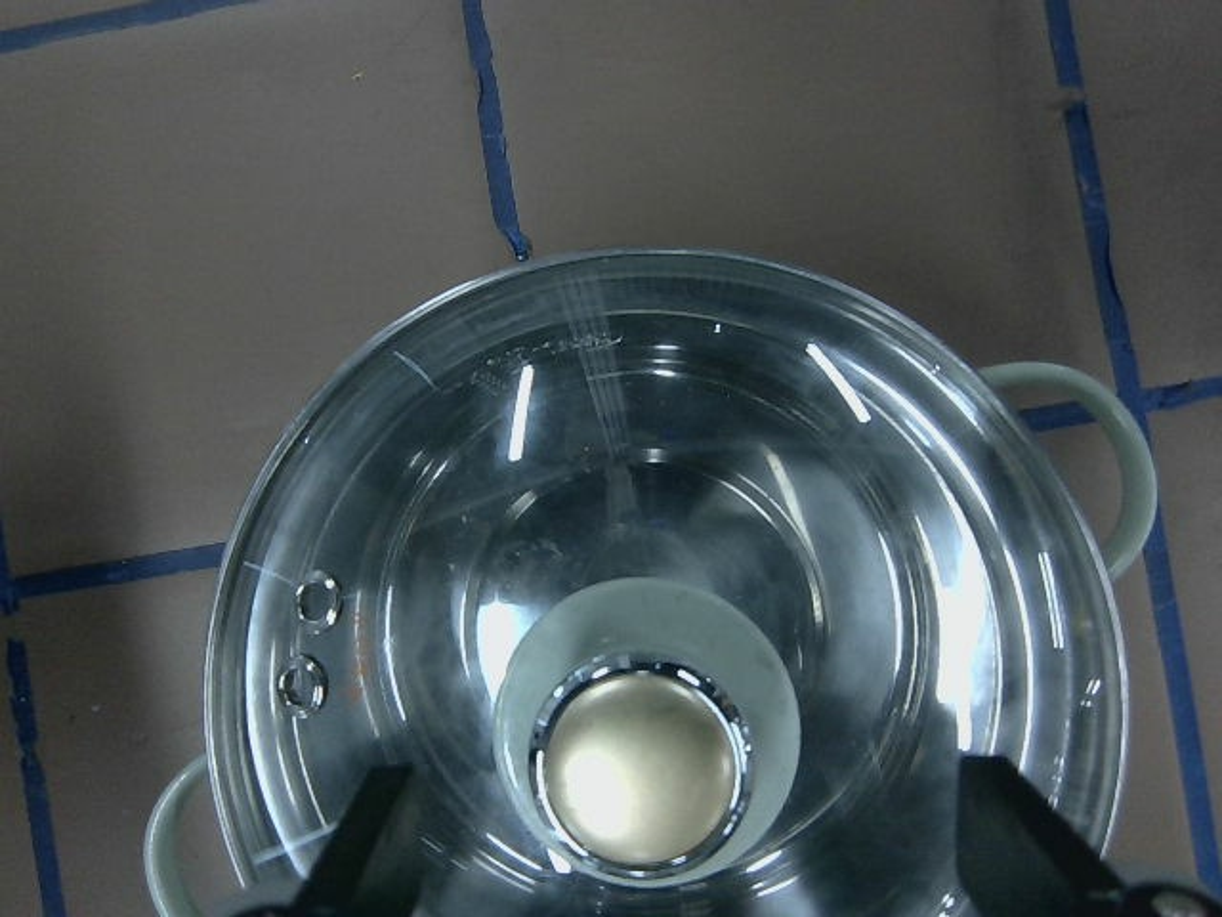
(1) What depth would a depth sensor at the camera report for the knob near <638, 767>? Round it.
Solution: Approx. 17 cm
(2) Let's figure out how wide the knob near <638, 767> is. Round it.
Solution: Approx. 4 cm
